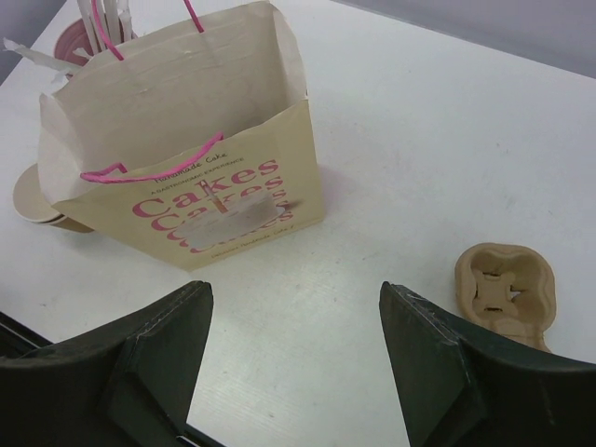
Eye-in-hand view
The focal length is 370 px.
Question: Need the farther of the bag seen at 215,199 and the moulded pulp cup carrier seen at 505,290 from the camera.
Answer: The moulded pulp cup carrier

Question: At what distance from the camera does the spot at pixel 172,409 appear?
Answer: Approximately 99 millimetres

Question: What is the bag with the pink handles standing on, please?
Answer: A white tabletop.

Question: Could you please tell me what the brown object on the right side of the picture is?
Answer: It looks like a moulded pulp cup carrier.

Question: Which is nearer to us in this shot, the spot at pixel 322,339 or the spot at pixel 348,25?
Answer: The spot at pixel 322,339

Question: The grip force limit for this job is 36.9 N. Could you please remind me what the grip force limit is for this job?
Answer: 36.9 N.

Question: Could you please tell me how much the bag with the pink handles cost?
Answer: Can't tell from the photo.

